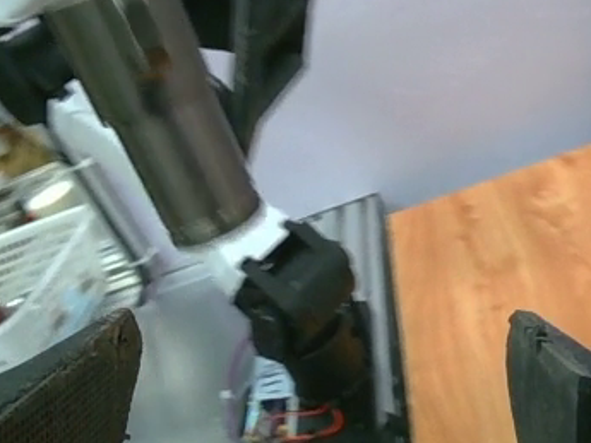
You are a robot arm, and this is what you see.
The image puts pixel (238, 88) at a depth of 21.6 centimetres.
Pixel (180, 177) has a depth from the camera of 17.6 centimetres.
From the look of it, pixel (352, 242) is 81.5 centimetres from the camera.
